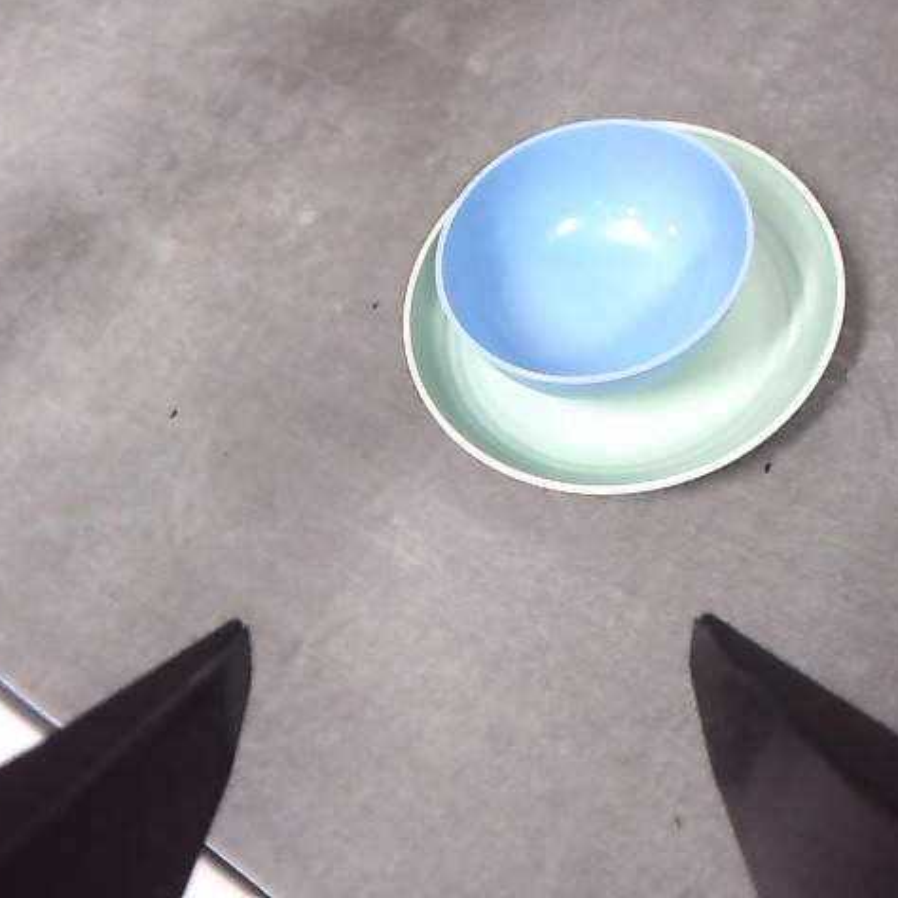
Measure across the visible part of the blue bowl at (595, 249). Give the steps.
Actual size ≈ 13.4 cm
Edges: (477, 346), (715, 155)
Apparent size = √((715 - 477)² + (346 - 155)²) = 305 px
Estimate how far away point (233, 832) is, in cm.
36.1
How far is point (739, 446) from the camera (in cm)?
35.3
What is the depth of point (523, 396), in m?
0.411
